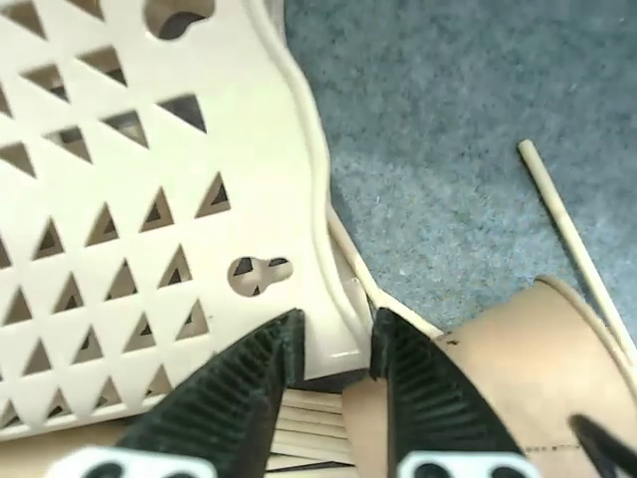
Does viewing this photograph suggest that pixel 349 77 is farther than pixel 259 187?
Yes

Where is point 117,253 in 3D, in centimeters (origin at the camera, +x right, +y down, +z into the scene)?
(-6.3, 0.4, 13.3)

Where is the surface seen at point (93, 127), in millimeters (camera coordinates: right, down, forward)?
(-71, -34, 135)

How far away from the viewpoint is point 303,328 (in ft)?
0.42

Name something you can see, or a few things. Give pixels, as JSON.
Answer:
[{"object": "paper cup", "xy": [497, 389]}]

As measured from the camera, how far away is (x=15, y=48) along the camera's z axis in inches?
5.02

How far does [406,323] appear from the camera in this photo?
0.409 feet

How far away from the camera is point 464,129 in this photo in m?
0.18

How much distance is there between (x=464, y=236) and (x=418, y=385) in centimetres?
10.7

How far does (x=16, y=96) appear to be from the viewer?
0.423 feet

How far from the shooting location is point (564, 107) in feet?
0.60

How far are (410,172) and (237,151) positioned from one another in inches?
3.13

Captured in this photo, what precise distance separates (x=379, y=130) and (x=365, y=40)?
35 millimetres

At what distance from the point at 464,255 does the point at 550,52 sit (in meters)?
0.09

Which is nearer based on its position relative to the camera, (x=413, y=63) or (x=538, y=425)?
(x=538, y=425)

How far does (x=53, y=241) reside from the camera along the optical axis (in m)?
0.14

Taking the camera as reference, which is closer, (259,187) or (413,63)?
(259,187)

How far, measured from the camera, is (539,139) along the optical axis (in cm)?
18.4
